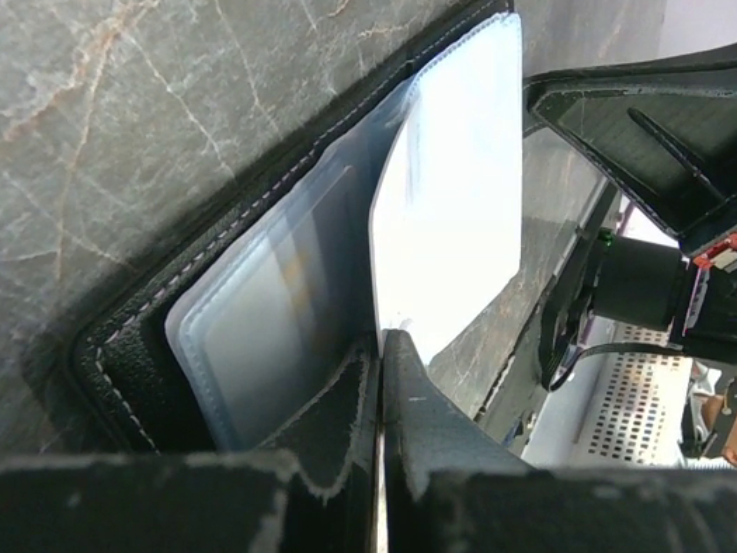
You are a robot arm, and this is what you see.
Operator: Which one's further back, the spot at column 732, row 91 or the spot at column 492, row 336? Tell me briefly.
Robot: The spot at column 492, row 336 lies farther out.
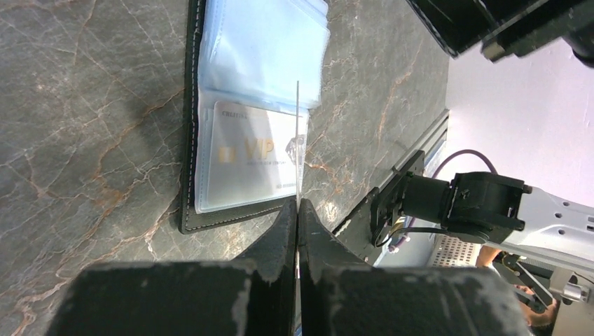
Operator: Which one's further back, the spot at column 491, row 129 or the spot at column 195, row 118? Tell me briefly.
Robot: The spot at column 491, row 129 lies farther out.
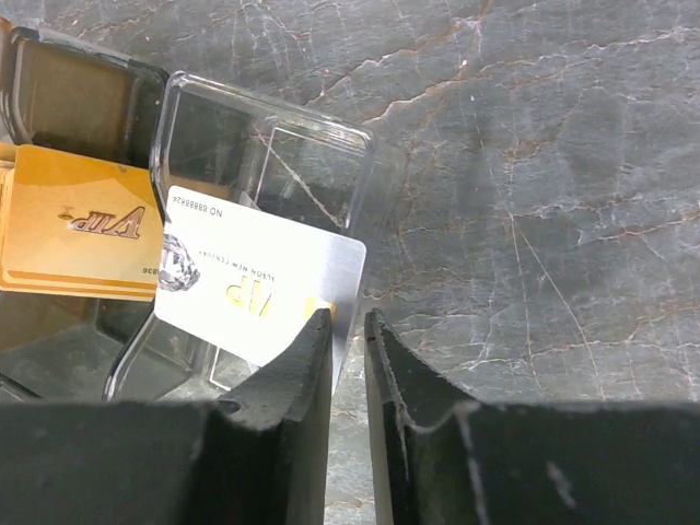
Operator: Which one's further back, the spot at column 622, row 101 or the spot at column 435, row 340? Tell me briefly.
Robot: The spot at column 435, row 340 lies farther out.
